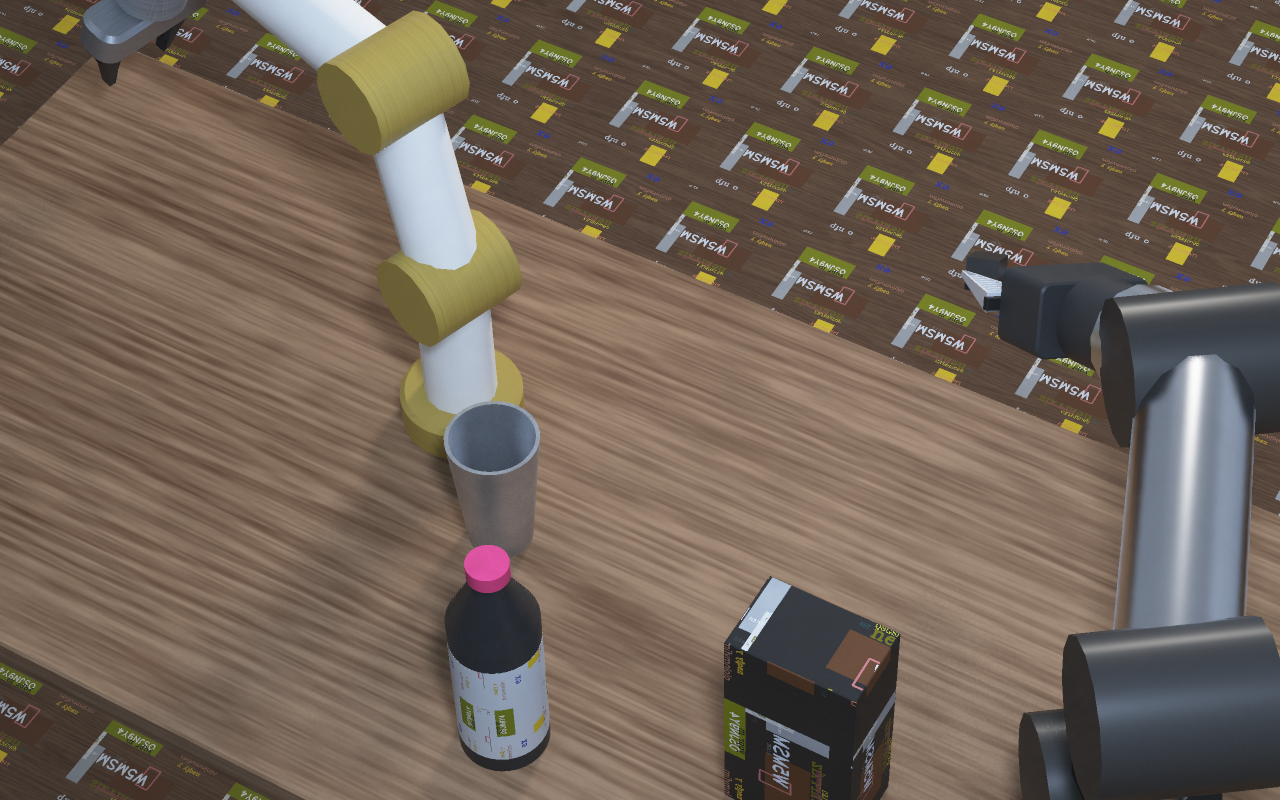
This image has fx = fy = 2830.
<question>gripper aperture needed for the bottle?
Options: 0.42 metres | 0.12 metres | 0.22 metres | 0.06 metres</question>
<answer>0.06 metres</answer>
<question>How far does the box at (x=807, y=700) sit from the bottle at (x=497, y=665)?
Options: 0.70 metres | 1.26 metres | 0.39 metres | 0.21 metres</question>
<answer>0.21 metres</answer>
